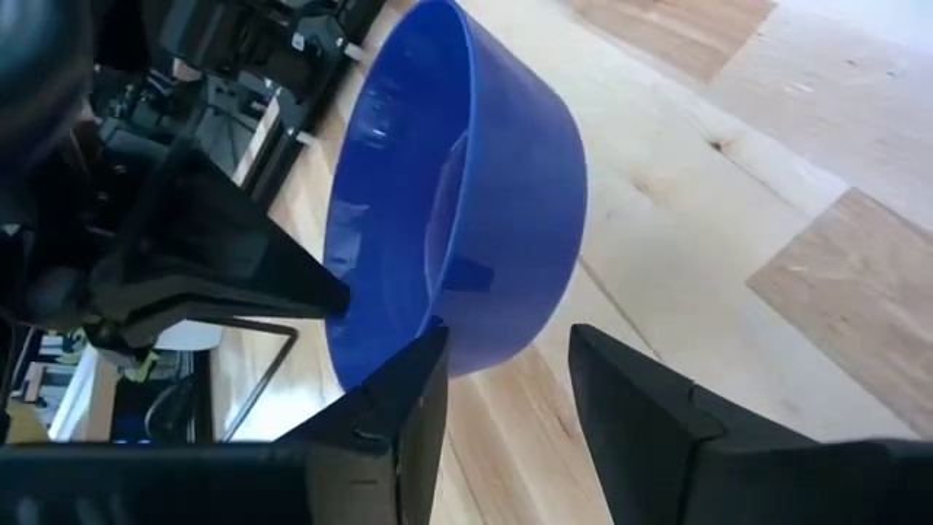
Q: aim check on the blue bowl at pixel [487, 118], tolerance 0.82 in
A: No
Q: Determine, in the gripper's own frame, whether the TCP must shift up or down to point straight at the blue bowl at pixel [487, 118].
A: Go up.
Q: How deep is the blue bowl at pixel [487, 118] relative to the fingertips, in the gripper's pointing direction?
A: 1.8 cm along the approach axis.
